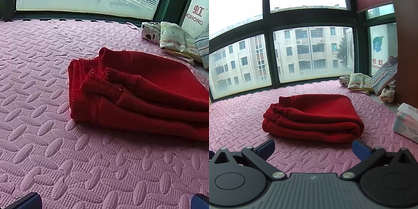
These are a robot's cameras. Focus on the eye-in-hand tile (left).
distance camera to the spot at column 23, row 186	216 mm.
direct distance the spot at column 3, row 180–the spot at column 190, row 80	345 mm.
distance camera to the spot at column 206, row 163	298 mm.
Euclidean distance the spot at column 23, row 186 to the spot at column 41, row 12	650 mm.
